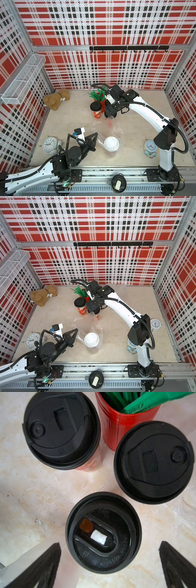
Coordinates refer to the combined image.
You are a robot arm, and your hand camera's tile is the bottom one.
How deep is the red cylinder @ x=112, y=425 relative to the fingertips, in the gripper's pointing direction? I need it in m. ~0.14 meters
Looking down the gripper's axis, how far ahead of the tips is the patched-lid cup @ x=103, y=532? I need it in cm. ~2 centimeters
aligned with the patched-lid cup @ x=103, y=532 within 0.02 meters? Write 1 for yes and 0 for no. 1
